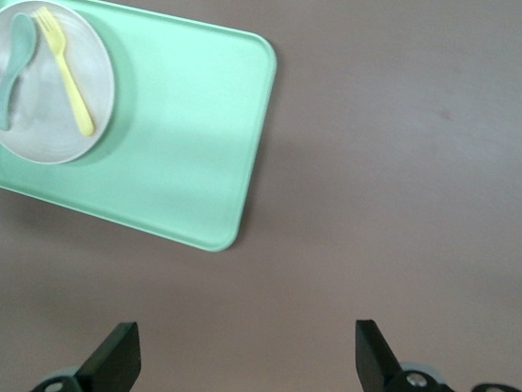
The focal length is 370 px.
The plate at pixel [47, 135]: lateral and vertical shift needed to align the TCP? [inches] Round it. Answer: Move 11in left and 4in up to align with the plate at pixel [47, 135].
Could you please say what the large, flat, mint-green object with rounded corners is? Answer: It is a tray.
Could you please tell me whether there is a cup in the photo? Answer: No, there is no cup in view.
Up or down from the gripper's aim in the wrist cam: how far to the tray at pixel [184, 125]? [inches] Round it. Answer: Target offset 4in up.
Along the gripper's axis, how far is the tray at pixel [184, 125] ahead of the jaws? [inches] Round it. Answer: Approx. 12in.
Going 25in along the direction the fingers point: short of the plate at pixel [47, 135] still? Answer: No
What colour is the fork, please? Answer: Pale yellow.
